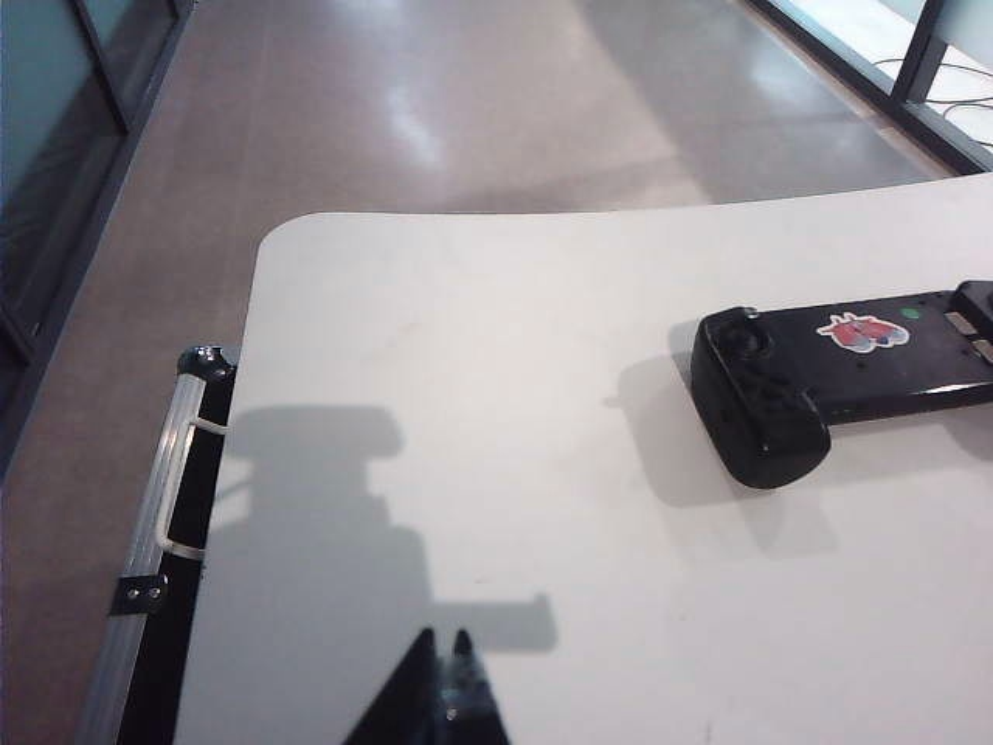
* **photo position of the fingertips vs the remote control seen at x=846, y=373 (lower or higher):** lower
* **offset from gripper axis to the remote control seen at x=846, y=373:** right: 19 cm, then down: 11 cm
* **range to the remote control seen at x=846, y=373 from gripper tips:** 35 cm
